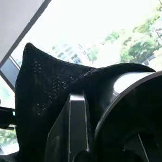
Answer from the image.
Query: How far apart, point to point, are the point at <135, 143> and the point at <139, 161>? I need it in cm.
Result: 0.6 centimetres
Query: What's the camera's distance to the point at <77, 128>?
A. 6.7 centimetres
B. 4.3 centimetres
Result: A.
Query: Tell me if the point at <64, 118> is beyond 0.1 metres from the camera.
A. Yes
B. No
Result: B.
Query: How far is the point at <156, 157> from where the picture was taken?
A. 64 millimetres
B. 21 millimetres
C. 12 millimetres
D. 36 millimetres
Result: A.
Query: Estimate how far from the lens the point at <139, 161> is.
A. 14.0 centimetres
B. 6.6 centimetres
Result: B.
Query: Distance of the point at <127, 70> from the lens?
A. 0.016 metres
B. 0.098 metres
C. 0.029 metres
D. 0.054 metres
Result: B.
